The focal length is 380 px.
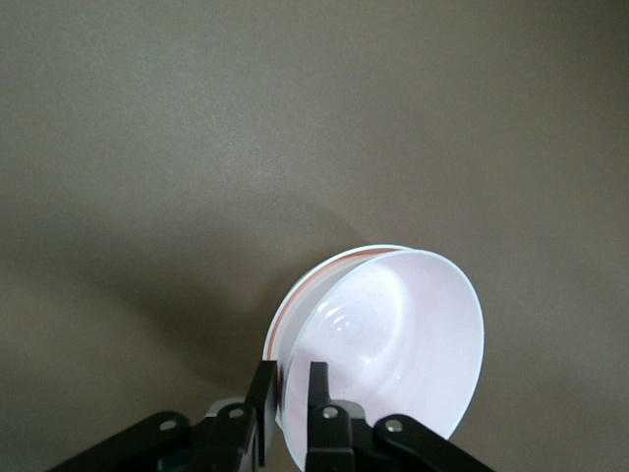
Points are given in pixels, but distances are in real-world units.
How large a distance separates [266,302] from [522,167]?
7.34 inches

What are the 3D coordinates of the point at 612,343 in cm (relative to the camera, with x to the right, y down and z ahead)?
(22.1, 7.7, 28.3)

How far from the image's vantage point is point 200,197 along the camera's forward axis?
207 millimetres

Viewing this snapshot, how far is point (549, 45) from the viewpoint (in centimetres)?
24.5

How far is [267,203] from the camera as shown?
0.706 ft

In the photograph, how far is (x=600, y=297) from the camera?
0.275 m

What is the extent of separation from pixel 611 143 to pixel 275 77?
0.235m

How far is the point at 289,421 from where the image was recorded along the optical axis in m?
0.180

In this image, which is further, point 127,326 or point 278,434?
point 278,434

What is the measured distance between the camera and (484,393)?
261 mm

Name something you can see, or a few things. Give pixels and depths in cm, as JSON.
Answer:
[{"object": "pink bowl", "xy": [393, 334], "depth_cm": 22.2}]

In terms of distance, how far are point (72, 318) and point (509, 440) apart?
295mm

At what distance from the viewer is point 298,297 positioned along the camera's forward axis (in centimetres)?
18.9

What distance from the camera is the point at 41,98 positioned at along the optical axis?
18.5 cm

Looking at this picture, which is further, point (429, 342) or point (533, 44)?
point (533, 44)

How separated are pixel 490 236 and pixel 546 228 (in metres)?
0.044

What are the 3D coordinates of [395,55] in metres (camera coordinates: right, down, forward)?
(0.046, -0.109, 0.223)
